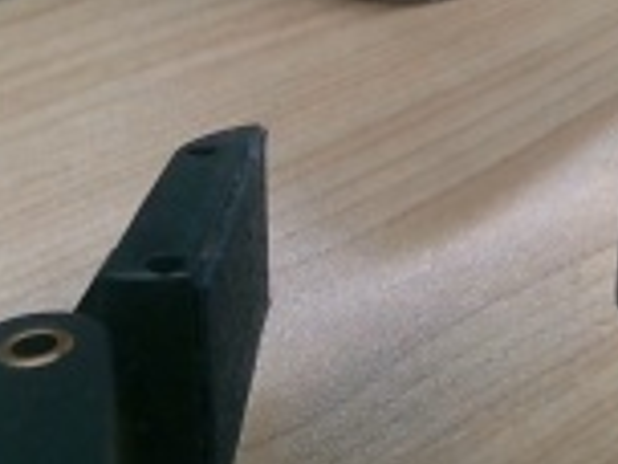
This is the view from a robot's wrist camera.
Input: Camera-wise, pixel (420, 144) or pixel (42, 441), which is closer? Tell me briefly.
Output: Pixel (42, 441) is closer to the camera.
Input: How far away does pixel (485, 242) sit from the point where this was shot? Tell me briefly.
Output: Approximately 137 mm.
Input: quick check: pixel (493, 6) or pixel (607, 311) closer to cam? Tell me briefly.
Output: That would be pixel (607, 311).
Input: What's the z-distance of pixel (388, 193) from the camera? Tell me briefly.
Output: That's 141 mm.
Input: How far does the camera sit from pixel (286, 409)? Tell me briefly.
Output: Somewhere near 124 mm.
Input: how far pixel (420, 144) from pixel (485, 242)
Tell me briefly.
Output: About 21 mm.
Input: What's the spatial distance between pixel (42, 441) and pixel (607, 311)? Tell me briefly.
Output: The distance is about 97 mm.
